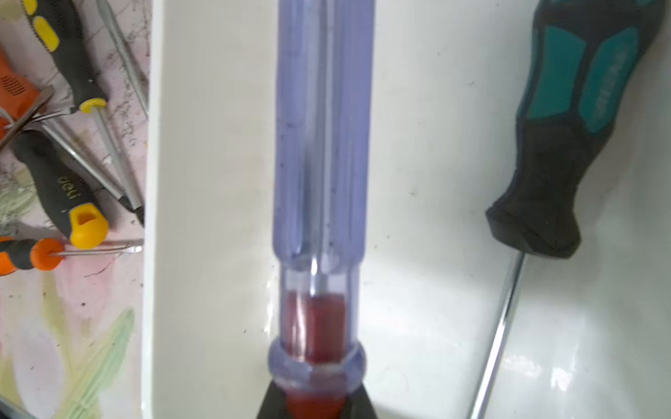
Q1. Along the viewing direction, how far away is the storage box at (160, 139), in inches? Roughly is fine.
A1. Roughly 5 inches.

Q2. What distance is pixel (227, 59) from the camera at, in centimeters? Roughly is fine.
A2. Roughly 15 centimeters.

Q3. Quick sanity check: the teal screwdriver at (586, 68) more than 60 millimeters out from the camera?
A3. Yes.

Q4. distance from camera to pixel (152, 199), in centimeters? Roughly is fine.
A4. Roughly 13 centimeters.

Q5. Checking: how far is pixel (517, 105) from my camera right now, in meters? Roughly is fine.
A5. Roughly 0.15 meters.

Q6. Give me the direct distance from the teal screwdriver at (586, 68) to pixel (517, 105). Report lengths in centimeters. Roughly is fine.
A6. Roughly 3 centimeters.

